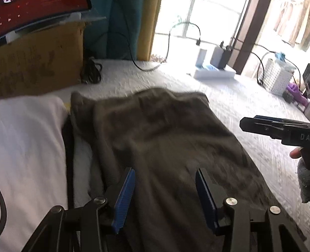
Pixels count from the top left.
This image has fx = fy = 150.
### What is the true 3D distance from the white basket located at column 278, row 78 to the spot at column 61, row 148? In meters, please. Format: JSON
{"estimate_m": 0.64}

### What's the front-to-back distance from the spot at column 89, row 91 to the white basket located at column 278, row 78, relative to the camera? In meters, please. Format: JSON
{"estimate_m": 0.12}

### Please determine how far apart the grey-brown garment located at column 167, row 147 and the spot at column 89, row 91 are. In meters, please. Format: JSON
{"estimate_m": 0.20}

### Kindly provide the distance between the spot at column 210, row 218 and the spot at column 92, row 109. In meters, please. Format: JSON
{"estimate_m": 0.17}

### what is distance of the grey-brown garment located at column 167, row 147 to the camera
In meters, please. Format: JSON
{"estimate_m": 0.17}

### Compute the depth of the spot at column 61, row 148 in camera coordinates. In meters, please. Format: JSON
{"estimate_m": 0.16}

### Depth of the spot at column 92, row 109 from the viewer? In meters, please. Format: JSON
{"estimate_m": 0.18}

### How much is the distance from the spot at column 226, row 28 to the spot at column 275, row 78? In meters, please. Format: JSON
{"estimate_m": 1.90}

